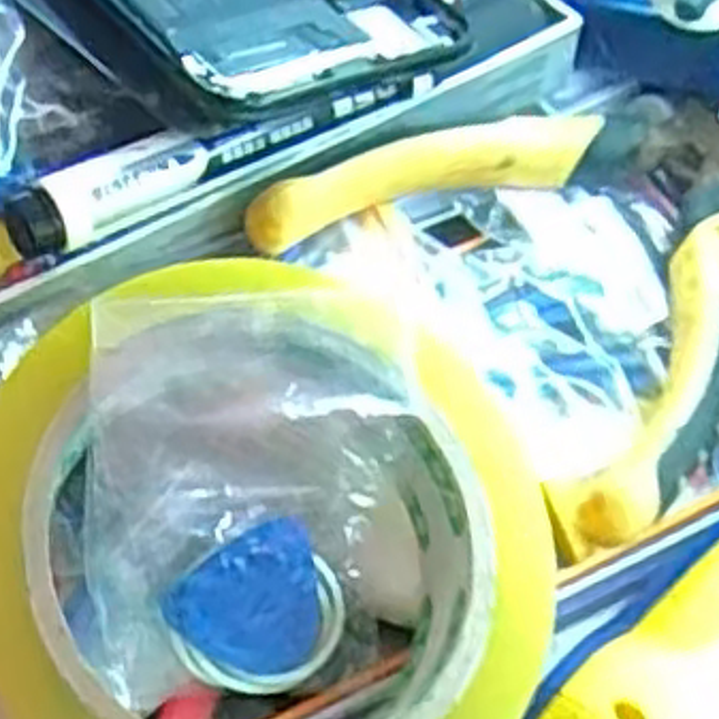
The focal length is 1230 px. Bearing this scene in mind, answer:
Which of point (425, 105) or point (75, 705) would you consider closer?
point (75, 705)

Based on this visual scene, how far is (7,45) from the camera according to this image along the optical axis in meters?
0.26

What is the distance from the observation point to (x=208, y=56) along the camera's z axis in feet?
0.83

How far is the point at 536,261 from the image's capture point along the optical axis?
299mm

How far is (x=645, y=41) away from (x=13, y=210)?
181 mm

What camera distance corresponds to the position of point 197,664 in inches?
8.78

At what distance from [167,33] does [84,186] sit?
3.9 centimetres

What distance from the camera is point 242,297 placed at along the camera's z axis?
0.718 feet

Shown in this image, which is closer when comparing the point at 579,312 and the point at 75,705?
the point at 75,705

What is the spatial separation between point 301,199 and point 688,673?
12.0 centimetres

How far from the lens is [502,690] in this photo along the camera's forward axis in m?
0.21

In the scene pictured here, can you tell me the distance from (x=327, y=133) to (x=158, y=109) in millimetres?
42

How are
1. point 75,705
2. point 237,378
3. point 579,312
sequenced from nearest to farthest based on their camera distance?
point 75,705 → point 237,378 → point 579,312

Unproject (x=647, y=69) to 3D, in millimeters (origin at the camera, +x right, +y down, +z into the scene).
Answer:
(77, -79, 345)

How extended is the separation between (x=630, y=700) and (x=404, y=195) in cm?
12.1

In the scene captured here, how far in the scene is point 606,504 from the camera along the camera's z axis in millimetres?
234

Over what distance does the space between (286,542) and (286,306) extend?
0.04m

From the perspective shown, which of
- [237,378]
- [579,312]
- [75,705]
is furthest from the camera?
[579,312]

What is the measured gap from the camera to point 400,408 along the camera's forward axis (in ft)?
0.74

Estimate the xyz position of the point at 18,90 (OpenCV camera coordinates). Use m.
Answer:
(-0.074, -0.058, 0.257)

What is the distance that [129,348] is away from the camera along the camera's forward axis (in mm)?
214

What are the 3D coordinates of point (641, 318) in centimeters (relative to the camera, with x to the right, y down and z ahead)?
(6.4, -0.9, 29.3)
